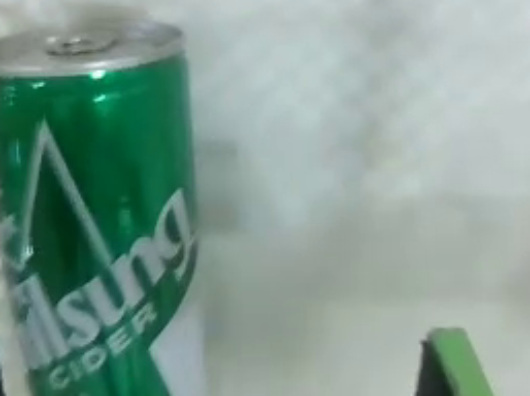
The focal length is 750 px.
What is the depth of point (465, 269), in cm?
21.7
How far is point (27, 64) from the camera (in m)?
0.159
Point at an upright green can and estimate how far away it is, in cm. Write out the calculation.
Pixel: (97, 265)
Edge pixels: (5, 266), (196, 251)
Size in pixels = √((196 - 5)² + (266 - 251)²) = 192 px
Actual size ≈ 4.6 cm
Distance = focal length × actual size / size in pixels = 750 × 4.6 / 192 = 18.0 cm
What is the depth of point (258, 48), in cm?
19.8
